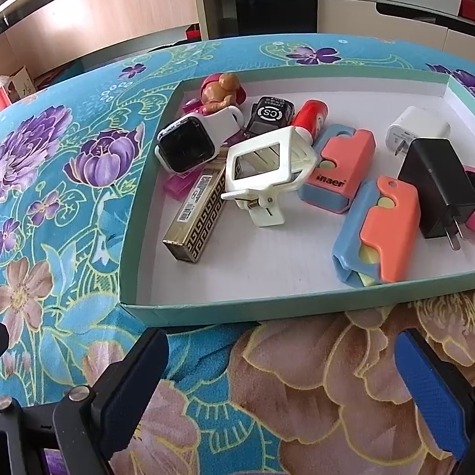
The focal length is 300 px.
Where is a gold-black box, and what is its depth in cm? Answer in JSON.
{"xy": [196, 218], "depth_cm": 16.0}
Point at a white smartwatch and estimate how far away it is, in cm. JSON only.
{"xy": [188, 146], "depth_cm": 17.5}
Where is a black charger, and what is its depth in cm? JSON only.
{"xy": [437, 187], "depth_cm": 14.7}
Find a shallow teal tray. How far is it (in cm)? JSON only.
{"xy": [231, 311], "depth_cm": 13.3}
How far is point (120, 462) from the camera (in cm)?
10.8
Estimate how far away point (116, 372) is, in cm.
7.5
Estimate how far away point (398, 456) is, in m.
0.108
